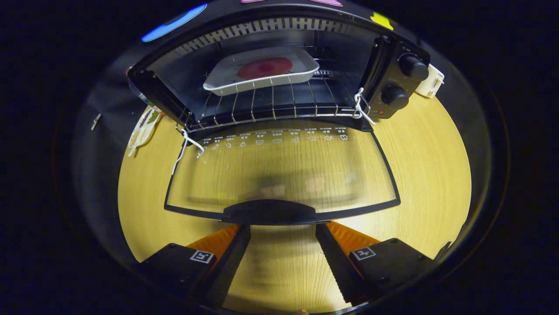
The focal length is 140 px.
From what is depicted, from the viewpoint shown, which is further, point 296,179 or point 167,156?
point 167,156

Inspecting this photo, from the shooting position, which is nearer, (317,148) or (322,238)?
(322,238)

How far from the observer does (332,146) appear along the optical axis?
187 millimetres

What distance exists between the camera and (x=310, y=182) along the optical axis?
178 millimetres

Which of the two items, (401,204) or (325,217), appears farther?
(401,204)

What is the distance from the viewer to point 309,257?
15.1cm

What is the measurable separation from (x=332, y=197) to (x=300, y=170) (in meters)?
0.058

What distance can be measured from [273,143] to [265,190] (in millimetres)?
73

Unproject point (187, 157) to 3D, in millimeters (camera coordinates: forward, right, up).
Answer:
(201, -160, 12)

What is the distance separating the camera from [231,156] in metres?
0.195

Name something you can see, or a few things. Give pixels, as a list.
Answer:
- glass door (281, 175)
- toaster oven (279, 65)
- dark handle (269, 212)
- light wooden counter (427, 175)

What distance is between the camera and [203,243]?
86 millimetres

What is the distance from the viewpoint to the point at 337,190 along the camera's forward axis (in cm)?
17.2

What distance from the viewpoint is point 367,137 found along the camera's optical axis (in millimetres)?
187

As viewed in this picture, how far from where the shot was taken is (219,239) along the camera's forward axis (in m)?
0.100

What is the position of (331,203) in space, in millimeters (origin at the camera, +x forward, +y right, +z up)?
(168, 61, -58)

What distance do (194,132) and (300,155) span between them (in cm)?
17.5

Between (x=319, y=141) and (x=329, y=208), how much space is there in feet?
0.335
